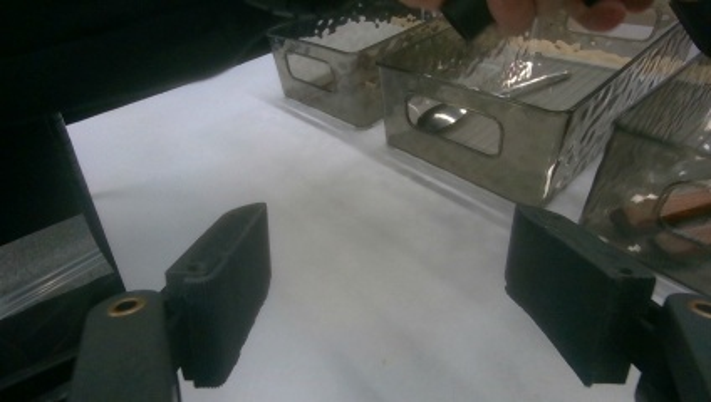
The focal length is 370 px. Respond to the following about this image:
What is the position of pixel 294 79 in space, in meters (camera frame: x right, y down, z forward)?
(-0.068, -0.137, 0.410)

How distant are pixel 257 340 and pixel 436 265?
11.5 cm

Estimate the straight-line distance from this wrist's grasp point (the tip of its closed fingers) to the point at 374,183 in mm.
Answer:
186

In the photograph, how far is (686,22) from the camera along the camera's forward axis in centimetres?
17.9

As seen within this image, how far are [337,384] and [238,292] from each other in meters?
0.13

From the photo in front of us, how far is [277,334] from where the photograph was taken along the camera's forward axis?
0.676ft

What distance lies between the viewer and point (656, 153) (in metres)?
0.17

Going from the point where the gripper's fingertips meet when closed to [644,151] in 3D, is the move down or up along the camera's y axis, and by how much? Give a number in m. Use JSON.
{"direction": "up", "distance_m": 0.031}

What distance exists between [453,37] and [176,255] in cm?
30.6

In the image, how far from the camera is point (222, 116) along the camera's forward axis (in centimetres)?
43.0

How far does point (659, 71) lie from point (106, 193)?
0.49 meters

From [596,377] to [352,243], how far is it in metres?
0.19

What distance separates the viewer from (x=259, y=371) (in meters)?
0.19

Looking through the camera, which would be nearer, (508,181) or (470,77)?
(508,181)

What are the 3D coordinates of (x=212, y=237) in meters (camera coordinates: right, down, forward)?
(-0.032, 0.008, 0.082)

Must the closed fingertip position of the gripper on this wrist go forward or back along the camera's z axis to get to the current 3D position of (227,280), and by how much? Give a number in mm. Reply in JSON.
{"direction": "back", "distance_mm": 40}

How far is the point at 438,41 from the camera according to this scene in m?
0.33

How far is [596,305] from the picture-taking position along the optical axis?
0.224 feet

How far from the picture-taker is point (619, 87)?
0.24m

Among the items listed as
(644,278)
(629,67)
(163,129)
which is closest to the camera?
(644,278)

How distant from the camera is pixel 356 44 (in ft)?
1.64

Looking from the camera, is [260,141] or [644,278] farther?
[260,141]

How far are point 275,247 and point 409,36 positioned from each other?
0.23 metres

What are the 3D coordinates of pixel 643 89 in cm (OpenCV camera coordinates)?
(22.2, -8.6, 27.9)

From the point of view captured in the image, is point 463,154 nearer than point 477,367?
No

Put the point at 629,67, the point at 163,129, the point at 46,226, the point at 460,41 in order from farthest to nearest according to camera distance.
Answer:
the point at 46,226
the point at 163,129
the point at 460,41
the point at 629,67

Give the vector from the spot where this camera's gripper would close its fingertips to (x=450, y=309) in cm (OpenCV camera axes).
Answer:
(4.4, 5.4, 9.1)
